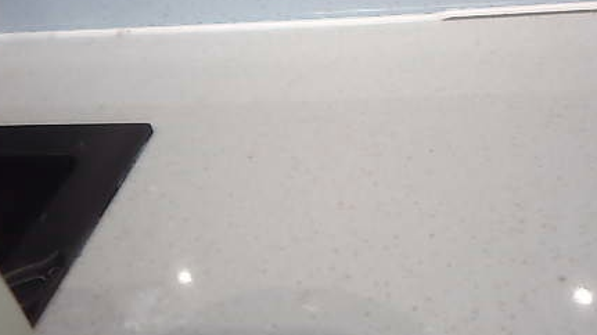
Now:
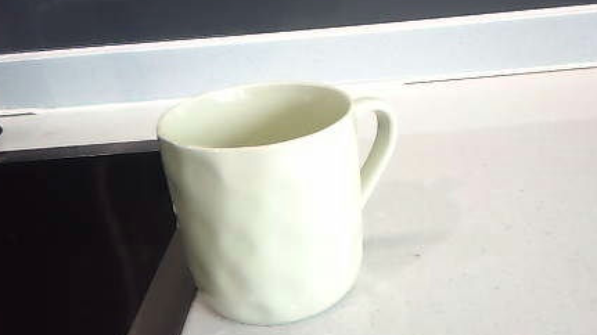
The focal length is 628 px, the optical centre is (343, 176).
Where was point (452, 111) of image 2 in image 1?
[514, 98]
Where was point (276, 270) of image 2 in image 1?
out of view
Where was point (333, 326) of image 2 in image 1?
out of view
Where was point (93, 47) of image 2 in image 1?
out of view
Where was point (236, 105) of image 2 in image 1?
out of view
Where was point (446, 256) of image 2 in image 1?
out of view
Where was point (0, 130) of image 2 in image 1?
out of view
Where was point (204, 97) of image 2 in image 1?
out of view
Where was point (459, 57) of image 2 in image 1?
out of view
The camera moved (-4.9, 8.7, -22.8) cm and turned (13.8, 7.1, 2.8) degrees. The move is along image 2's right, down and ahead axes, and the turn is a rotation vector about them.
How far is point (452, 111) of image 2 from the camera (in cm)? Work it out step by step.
In image 1: (514, 98)
Lens distortion: small
With the camera's turn undone = (514, 98) rotated by (-13.8, -7.1, -2.8) degrees = (432, 244)
Parallax in y = 244 − 111 = 133 px
Pixels from centre = 244 − 176 = 68 px
Depth = (focal length × move down − pixels from centre × move ahead) ÷ parallax = (628 × 8.7 − 68 × (-22.8)) ÷ 133 = (5463.6 − (-1550.4)) ÷ 133 = 7014 ÷ 133 = 52.7 cm
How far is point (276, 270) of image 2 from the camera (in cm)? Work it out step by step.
In image 1: out of view, so can't triangulate
Depth ≈ 27.6 cm
